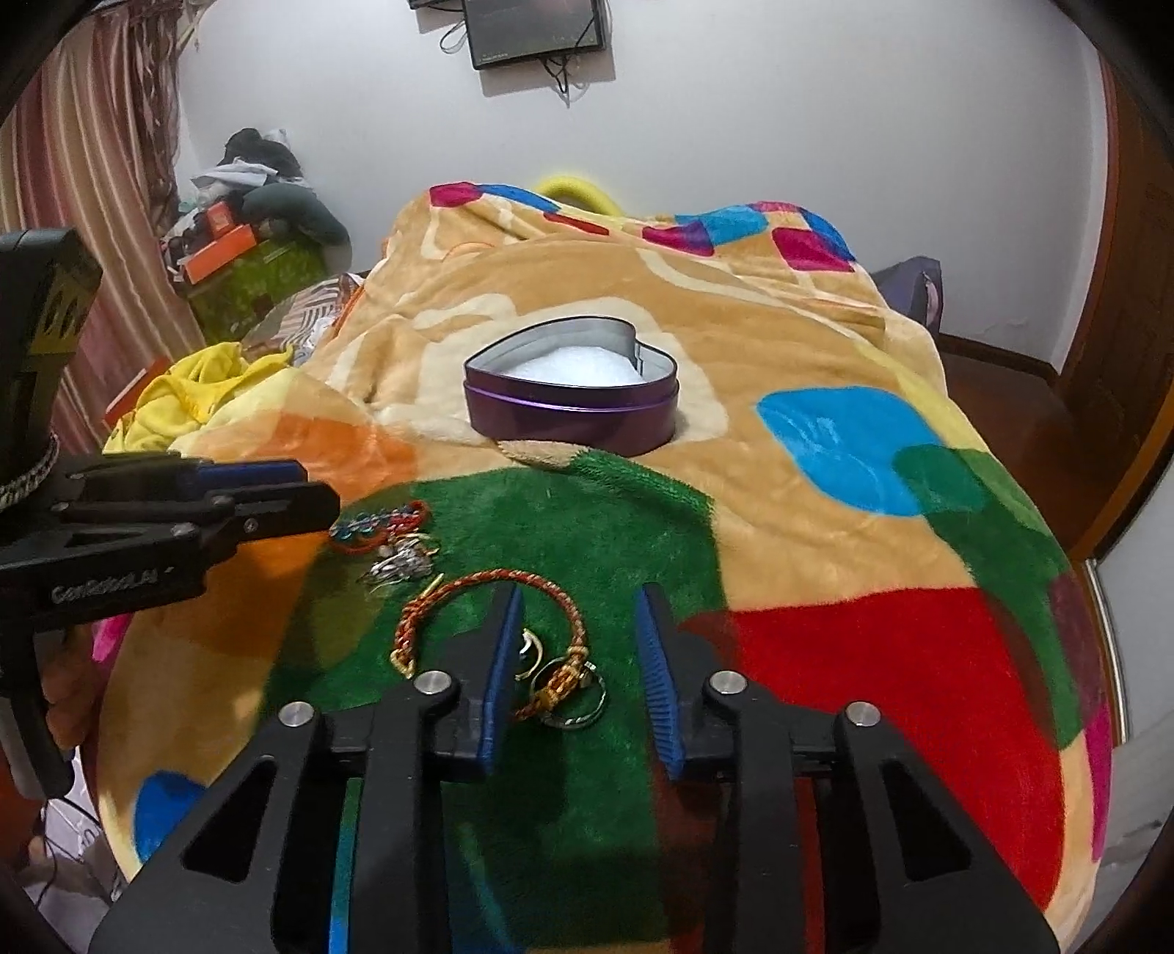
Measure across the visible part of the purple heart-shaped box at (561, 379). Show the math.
Real size ~ 9.9 cm
Edges: (464, 367), (677, 394)
Size in the image = sqrt((677 - 464)**2 + (394 - 367)**2) = 215 px
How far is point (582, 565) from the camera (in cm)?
15.5
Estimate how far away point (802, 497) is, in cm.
16.5
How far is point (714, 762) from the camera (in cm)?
6.3
